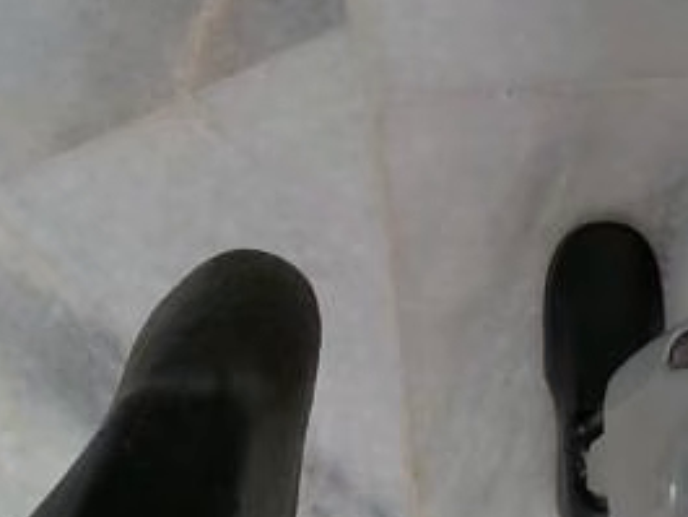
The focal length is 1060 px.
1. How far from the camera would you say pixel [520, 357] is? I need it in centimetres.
63.6 centimetres
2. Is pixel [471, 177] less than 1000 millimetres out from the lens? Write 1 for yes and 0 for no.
1
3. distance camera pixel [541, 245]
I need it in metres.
0.631 metres
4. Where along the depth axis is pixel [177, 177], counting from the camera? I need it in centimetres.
66.4 centimetres
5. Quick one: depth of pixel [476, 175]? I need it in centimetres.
63.5 centimetres
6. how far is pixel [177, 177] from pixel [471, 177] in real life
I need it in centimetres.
18.0 centimetres
